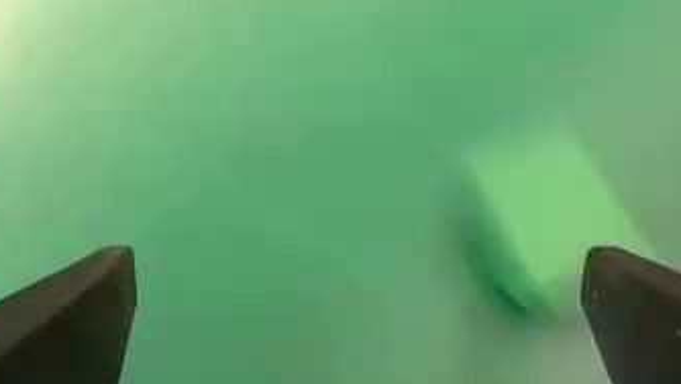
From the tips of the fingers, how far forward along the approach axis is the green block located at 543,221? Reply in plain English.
Ignoring sideways offset, the green block located at 543,221 is ahead of the fingertips along the gripper's pointing direction by 3.7 cm.
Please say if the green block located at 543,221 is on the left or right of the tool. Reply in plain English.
Aligning the TCP with the green block located at 543,221 requires a shift to the right.
